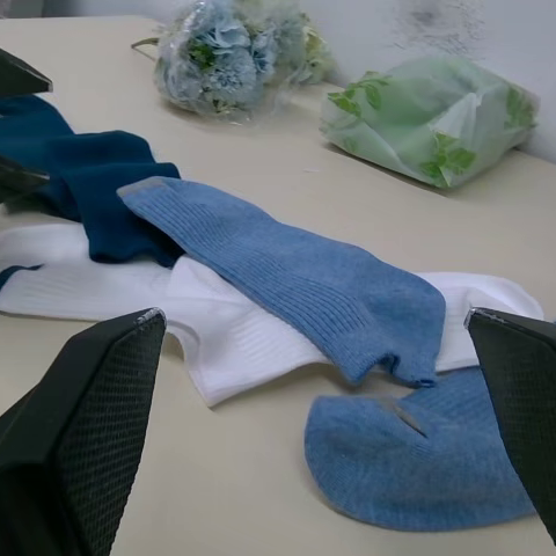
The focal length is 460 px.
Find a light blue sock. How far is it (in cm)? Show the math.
Position in the image: (388, 475)
Opposite edges: (403, 399), (429, 531)
Size in pixels = sqrt((429 - 403)^2 + (531 - 399)^2) = 135 px
True size: about 4.8 cm
Distance = focal length * true size / size in pixels = 460 * 4.8 / 135 = 16.4 cm
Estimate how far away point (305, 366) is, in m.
0.22
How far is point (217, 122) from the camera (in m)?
0.46
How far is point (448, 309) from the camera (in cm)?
26.4
